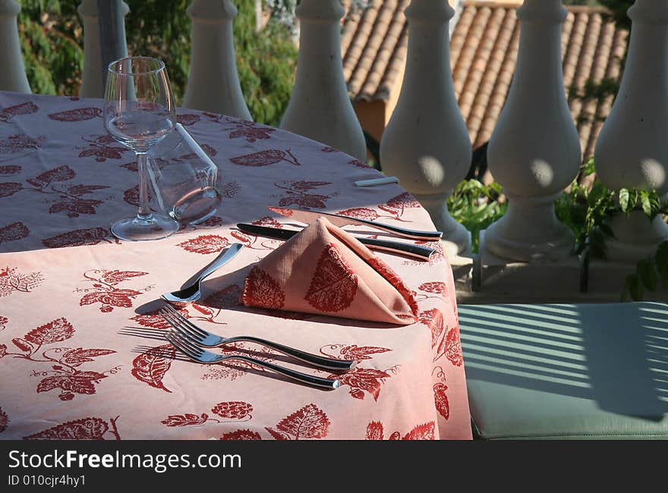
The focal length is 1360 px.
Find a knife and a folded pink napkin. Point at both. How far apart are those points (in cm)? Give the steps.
Knife: at (367, 242), depth ≈ 147.2 cm
Folded pink napkin: at (329, 278), depth ≈ 134.1 cm
Difference across the image ≈ 5.5 cm
Depth difference = 147.2 - 134.1 = 13.1 cm
Distance = √(difference across the image² + depth difference²) = √(5.5² + 13.1²) = 14.2 cm
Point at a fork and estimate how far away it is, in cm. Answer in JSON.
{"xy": [222, 341], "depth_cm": 128.6}
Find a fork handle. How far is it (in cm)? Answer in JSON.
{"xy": [297, 354], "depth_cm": 126.6}
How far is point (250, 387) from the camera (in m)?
1.238
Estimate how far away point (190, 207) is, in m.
1.539
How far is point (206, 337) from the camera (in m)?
1.296
